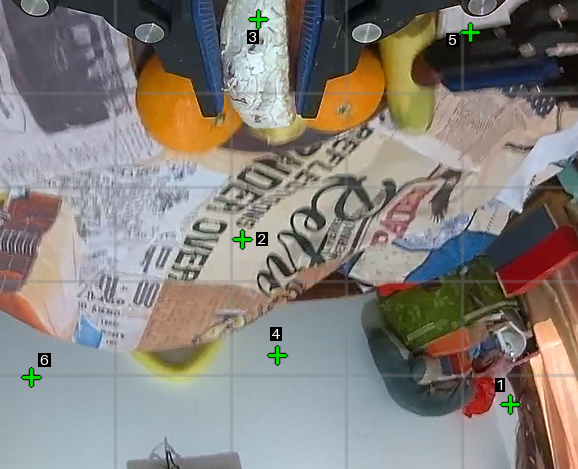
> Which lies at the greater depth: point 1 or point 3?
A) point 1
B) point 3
A) point 1
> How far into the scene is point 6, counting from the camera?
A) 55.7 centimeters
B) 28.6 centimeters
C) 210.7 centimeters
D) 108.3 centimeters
D) 108.3 centimeters
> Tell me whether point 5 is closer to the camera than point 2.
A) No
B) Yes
B) Yes
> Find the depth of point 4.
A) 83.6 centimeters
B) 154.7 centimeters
B) 154.7 centimeters
